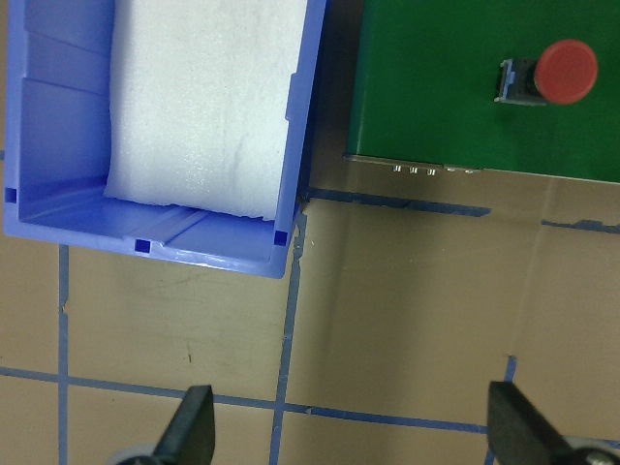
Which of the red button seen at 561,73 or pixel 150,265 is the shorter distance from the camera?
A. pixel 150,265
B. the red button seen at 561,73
B. the red button seen at 561,73
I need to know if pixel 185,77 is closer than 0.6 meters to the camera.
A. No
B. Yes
B. Yes
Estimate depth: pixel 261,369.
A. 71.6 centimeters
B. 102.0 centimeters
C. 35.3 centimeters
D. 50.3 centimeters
D. 50.3 centimeters
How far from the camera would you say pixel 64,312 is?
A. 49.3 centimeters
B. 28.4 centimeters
A. 49.3 centimeters
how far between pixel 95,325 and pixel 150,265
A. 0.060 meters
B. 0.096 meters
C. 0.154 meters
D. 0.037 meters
B. 0.096 meters
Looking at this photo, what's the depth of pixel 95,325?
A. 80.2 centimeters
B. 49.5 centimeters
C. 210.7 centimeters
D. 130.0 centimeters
B. 49.5 centimeters
